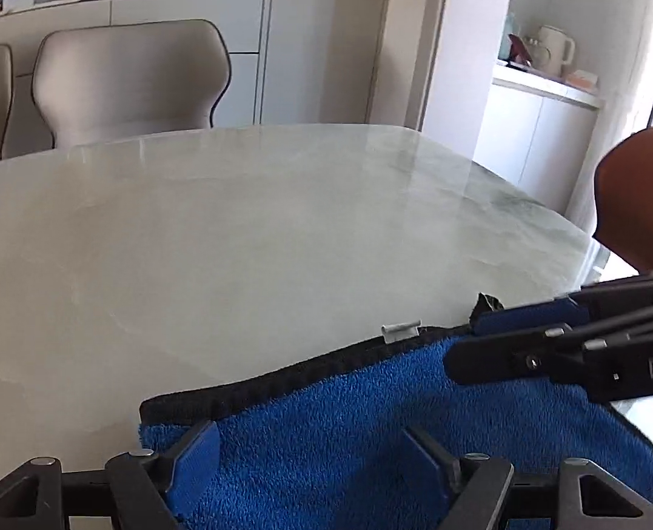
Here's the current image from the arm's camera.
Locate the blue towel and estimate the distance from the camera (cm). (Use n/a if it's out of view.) (368, 440), 15.1 centimetres
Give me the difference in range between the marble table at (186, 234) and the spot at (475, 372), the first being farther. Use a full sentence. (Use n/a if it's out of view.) Compared with the spot at (475, 372), the marble table at (186, 234) is farther from the lens by 15.2 centimetres.
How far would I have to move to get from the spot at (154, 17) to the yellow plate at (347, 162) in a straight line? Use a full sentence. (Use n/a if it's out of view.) n/a
